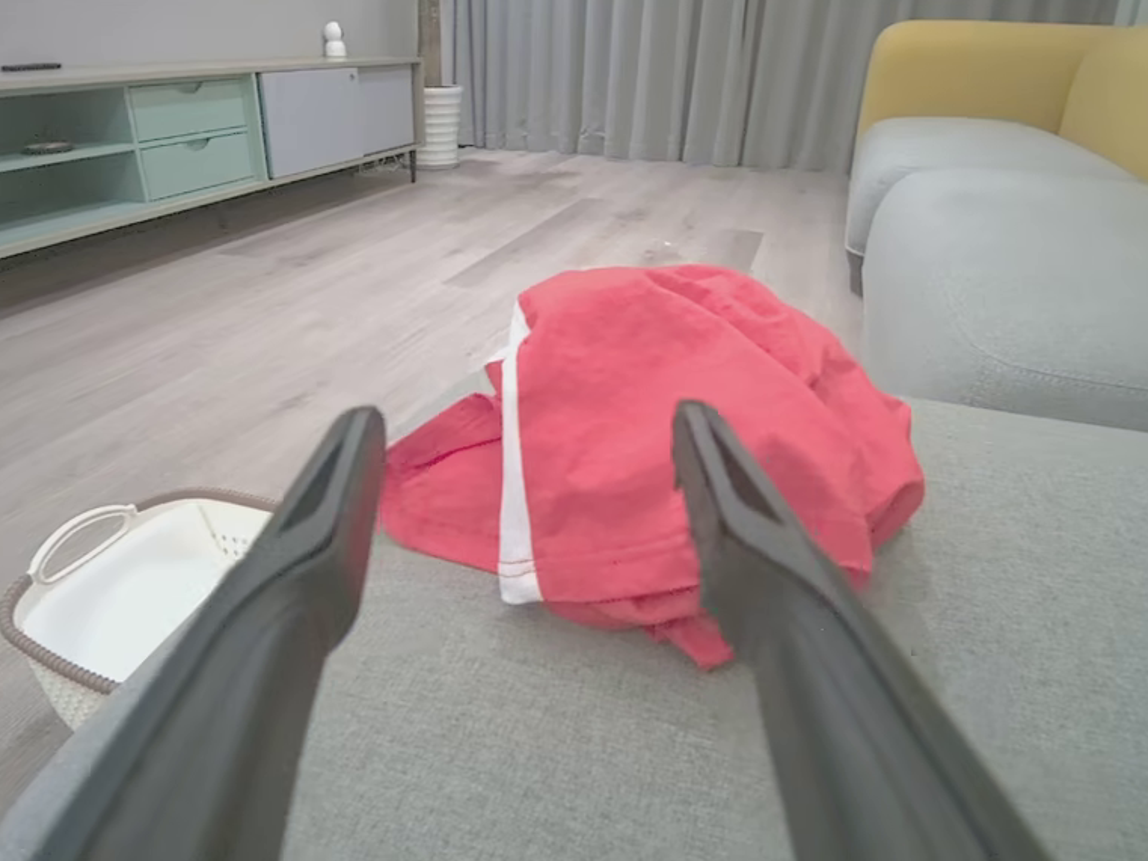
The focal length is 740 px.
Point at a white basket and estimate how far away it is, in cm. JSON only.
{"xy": [92, 611], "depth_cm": 68.8}
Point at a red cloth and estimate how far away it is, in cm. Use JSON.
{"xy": [655, 335], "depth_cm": 32.1}
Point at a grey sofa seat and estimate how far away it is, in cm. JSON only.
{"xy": [1077, 297], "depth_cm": 73.1}
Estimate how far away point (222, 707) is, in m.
0.063
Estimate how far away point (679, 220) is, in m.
2.594
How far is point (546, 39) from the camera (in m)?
3.872
